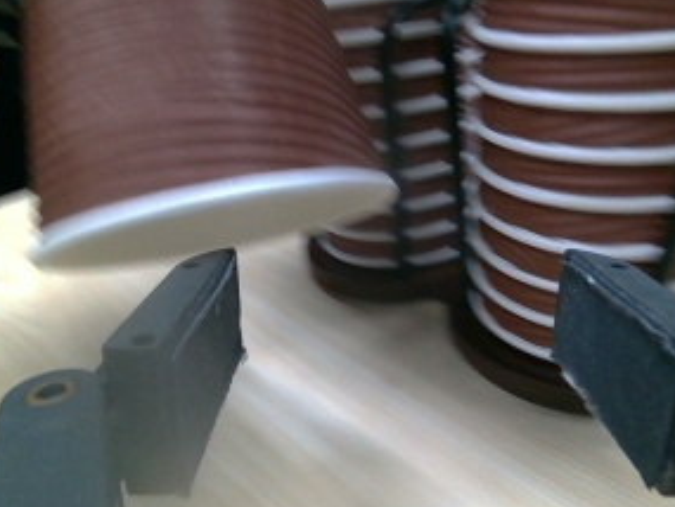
Identify whichever of the spot at column 27, row 373 and the spot at column 370, row 399 lies farther from the camera.

The spot at column 27, row 373, by depth.

From this vantage point, how far off is the spot at column 50, row 344?

That's 0.253 metres.

is the spot at column 605, row 17 nearer to camera compared to the spot at column 226, row 496
(Y/N)

Y.

What is the true 3D distance from the spot at column 605, row 17 to the spot at column 50, row 344?

It comes to 0.262 metres.

Estimate the distance from the camera to the spot at column 586, row 223.

About 0.147 metres.

